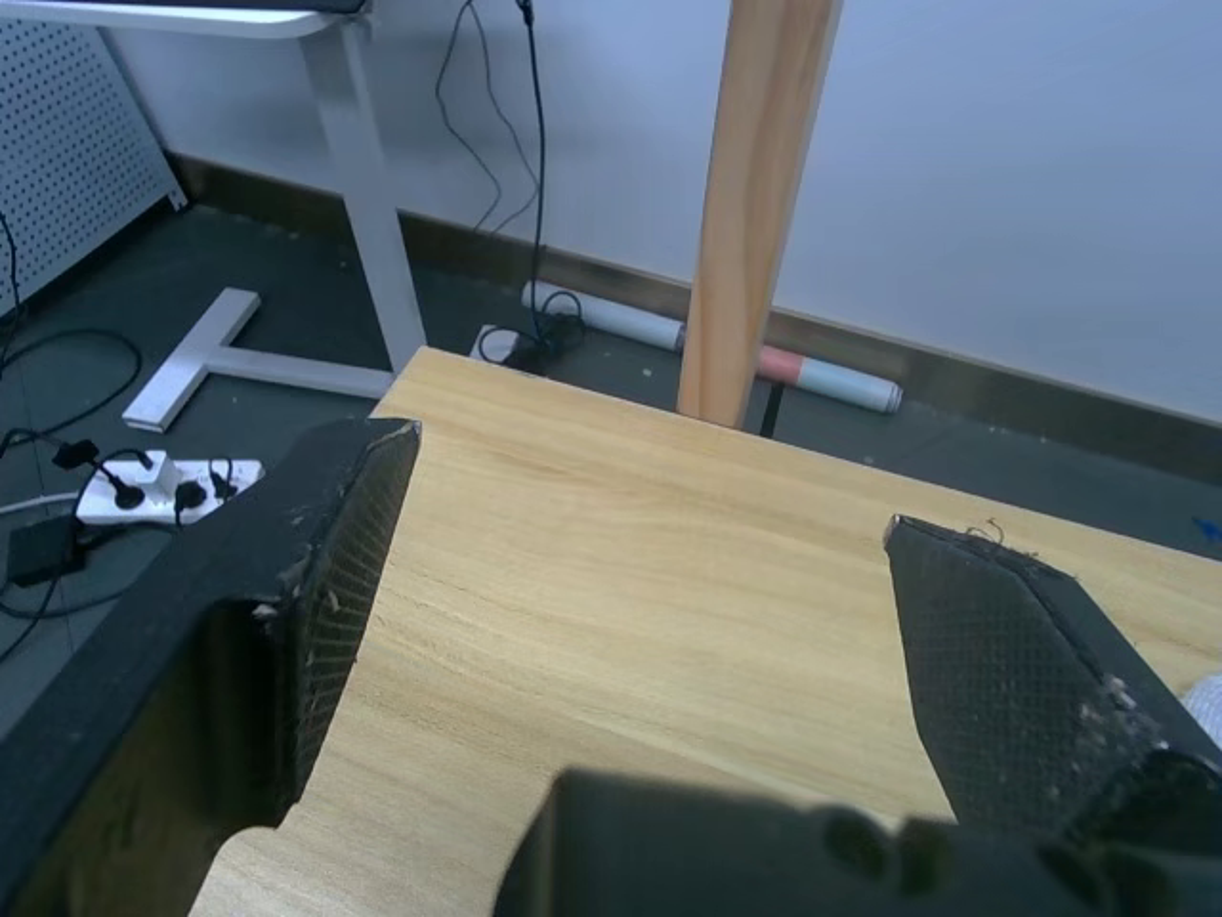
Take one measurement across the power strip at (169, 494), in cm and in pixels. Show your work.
Actual span ≈ 10.6 cm
Endpoints: (169, 459), (169, 524)
Span in pixels = 524 − 459 = 65 px
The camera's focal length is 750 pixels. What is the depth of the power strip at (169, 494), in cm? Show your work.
Distance from the camera = focal length × actual span / span in pixels = 750 × 10.6 / 65 = 122.3 cm
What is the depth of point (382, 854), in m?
0.200
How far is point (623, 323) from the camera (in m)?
1.244
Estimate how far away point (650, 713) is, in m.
0.209
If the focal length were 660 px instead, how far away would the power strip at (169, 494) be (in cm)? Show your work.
Distance from the camera = focal length × actual span / span in pixels = 660 × 10.6 / 65 = 107.6 cm
